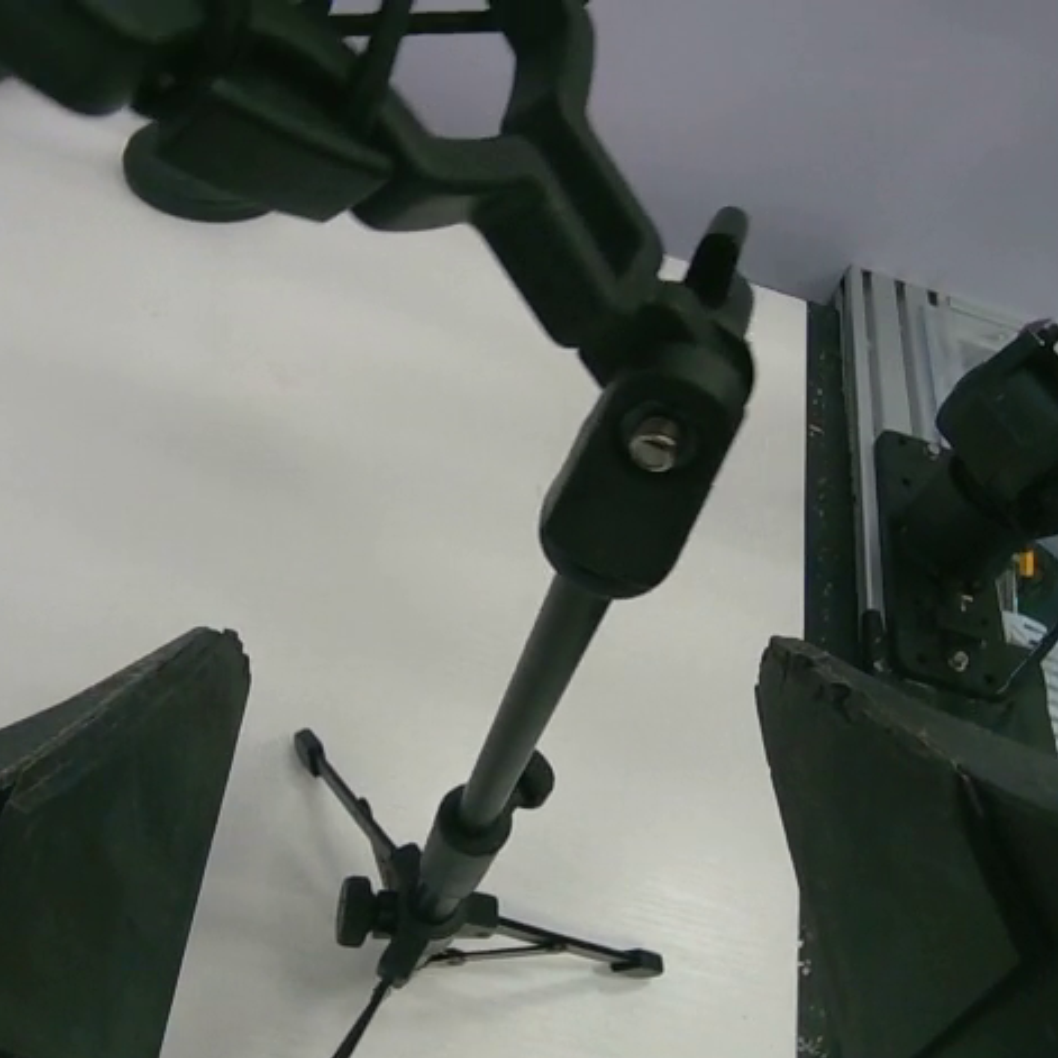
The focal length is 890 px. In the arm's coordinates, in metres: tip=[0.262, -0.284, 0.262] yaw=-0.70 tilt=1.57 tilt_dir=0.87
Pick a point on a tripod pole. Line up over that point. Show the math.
Tripod pole: pixel (475, 818)
Spot straight below the gripper: (498, 651)
Offset right in the image ≈ 0.007 m (measured parallel to the ground, though from here the point appears left of the landing spot)
Offset up in the image ≈ 0.004 m
Image right, in the arm's axes = (cos(yaw), sin(yaw)) = (cos(-0.70), sin(-0.70)) = (0.765, -0.644)
Image up, in the arm's axes = (-sin(yaw), cos(yaw)) = (0.644, 0.765)
Move = offset right × image right + offset up × image up = 0.007 × (0.765, -0.644) + 0.004 × (0.644, 0.765) = (0.008, -0.001) m
Goal = tip + move = (0.262, -0.284) + (0.008, -0.001) = (0.270, -0.285) m
Length of the move = √(0.008² + (-0.001)²) = 0.008 m
Lined up before moving (within 0.02 m)? 0.008 < 0.02, so yes
